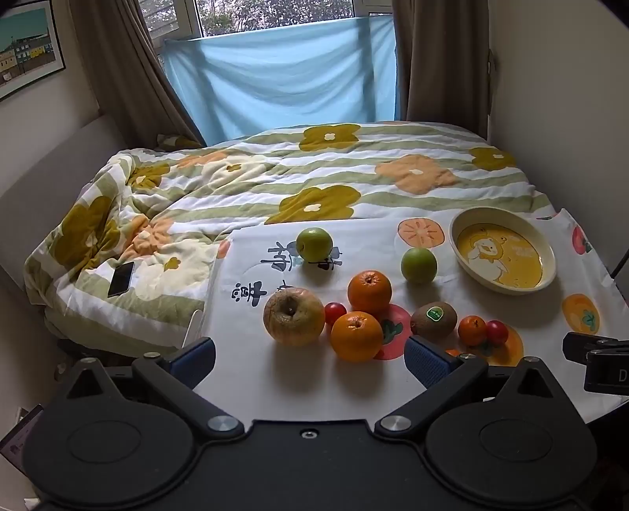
Comparing the spot at (x=282, y=359) and the spot at (x=418, y=70), the smaller distance from the camera belongs to the spot at (x=282, y=359).
The distance between the lens and the spot at (x=306, y=135) is 126.3 cm.
Seen from the camera, the spot at (x=290, y=170) lies at a depth of 109.0 cm.
